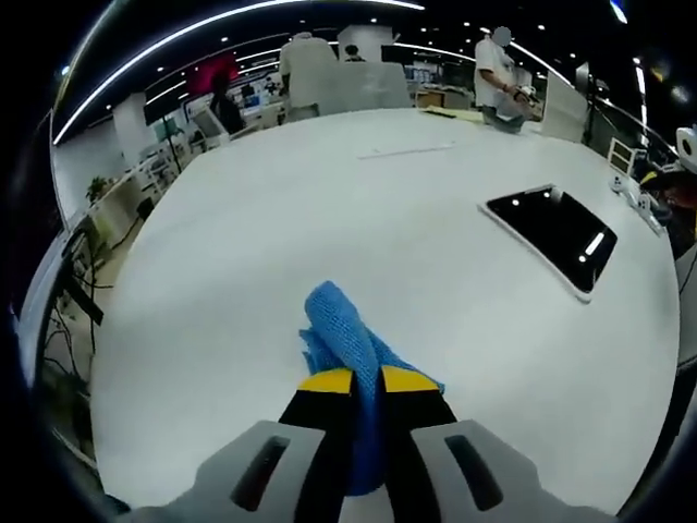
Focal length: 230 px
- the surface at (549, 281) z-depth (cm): 16
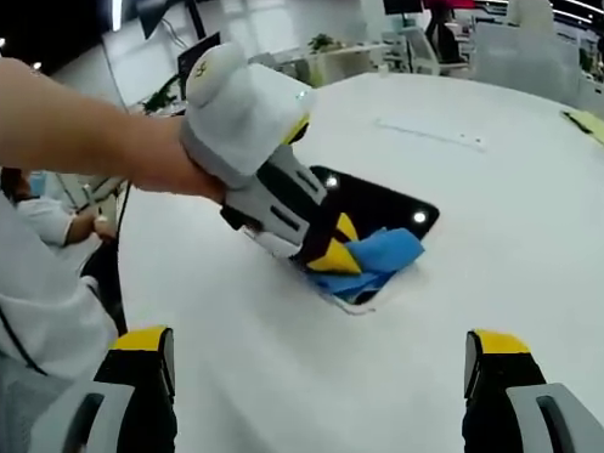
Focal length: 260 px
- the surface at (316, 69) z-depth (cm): 336
